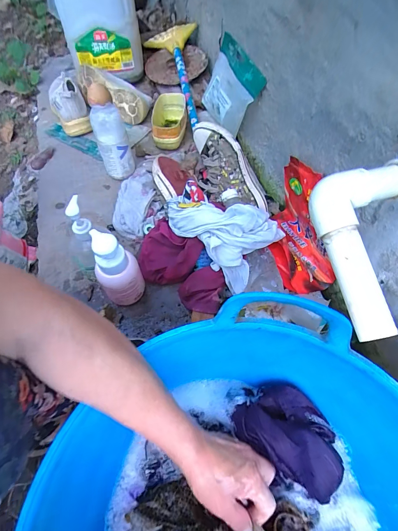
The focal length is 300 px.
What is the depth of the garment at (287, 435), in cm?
36.1
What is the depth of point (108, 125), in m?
0.595
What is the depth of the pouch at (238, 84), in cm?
71.3
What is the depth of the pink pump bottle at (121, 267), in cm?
47.5
